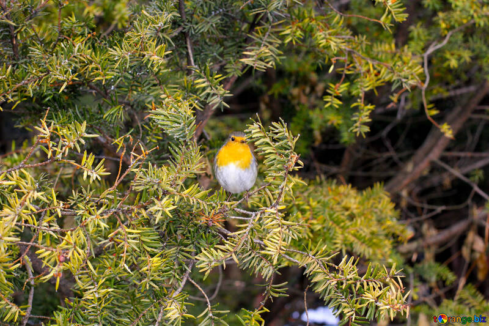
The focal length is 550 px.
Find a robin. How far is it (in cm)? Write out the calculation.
Location: (236, 164)
Opposite edges: (235, 132), (236, 192)
Size in pixels = sqrt((236 - 235)^2 + (192 - 132)^2) = 60 px
Physical size: about 9.5 cm
Distance from the camera = focal length * physical size / size in pixels = 550 * 9.5 / 60 = 87.1 cm
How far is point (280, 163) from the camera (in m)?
0.70
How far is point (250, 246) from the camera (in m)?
0.72
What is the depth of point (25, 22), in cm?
80.5
